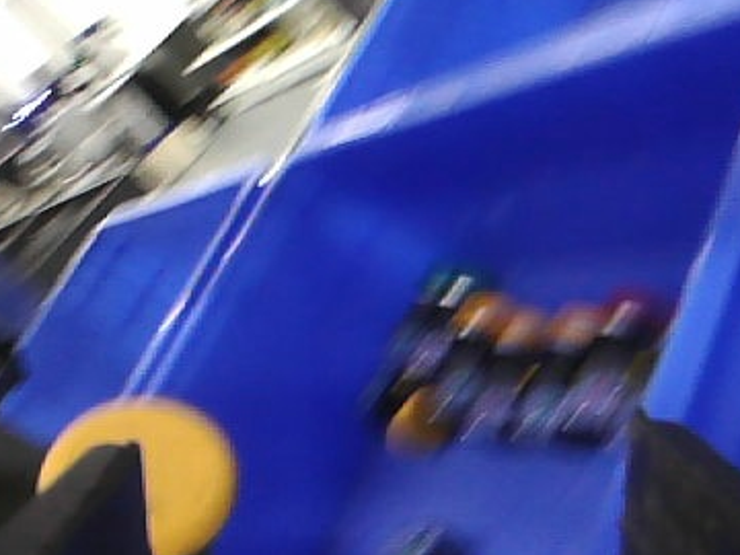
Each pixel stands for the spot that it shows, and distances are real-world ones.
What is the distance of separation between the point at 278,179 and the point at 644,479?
23.56 inches

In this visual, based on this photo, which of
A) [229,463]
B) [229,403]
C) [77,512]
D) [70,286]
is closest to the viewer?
[77,512]

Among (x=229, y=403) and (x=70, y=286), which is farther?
(x=70, y=286)

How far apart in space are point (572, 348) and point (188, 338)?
0.245 m

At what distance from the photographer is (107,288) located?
3.500ft

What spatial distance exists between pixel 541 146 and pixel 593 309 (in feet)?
0.405

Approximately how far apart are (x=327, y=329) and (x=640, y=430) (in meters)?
0.594

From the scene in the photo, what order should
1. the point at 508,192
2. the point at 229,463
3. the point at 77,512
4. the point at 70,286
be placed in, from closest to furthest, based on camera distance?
the point at 77,512
the point at 229,463
the point at 508,192
the point at 70,286

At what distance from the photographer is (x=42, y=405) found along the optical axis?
1044mm

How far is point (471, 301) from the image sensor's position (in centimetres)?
68.2

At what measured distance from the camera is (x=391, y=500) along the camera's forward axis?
665 millimetres

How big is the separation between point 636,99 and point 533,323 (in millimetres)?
182

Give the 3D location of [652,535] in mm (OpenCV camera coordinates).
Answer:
(29, 27, 107)

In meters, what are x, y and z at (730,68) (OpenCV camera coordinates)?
(0.151, -0.087, 0.422)

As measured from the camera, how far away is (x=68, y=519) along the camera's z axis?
0.094 m

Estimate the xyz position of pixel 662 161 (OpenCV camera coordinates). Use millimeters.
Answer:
(146, -58, 503)

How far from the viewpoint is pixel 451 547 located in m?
0.583

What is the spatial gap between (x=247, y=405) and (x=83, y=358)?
0.446m

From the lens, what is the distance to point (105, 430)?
0.702 ft

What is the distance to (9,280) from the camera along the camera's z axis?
1100 mm

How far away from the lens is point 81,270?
3.473 ft

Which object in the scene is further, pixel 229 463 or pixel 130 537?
pixel 229 463

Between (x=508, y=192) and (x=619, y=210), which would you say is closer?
(x=619, y=210)
